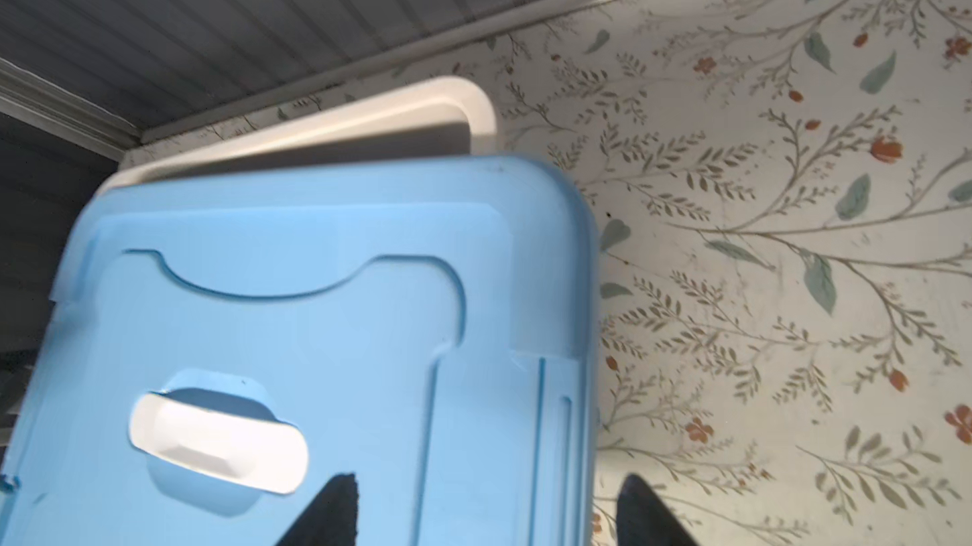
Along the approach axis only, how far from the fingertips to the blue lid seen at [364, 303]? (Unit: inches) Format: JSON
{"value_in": 3.6}

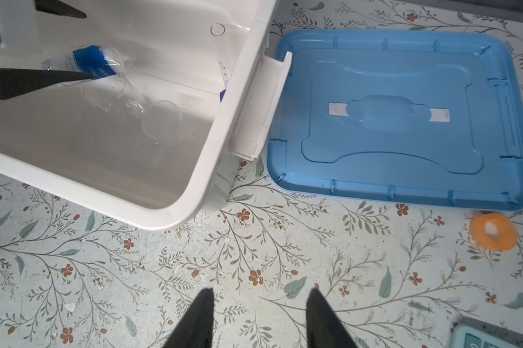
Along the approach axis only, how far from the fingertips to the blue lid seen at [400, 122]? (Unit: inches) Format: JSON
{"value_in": 10.2}

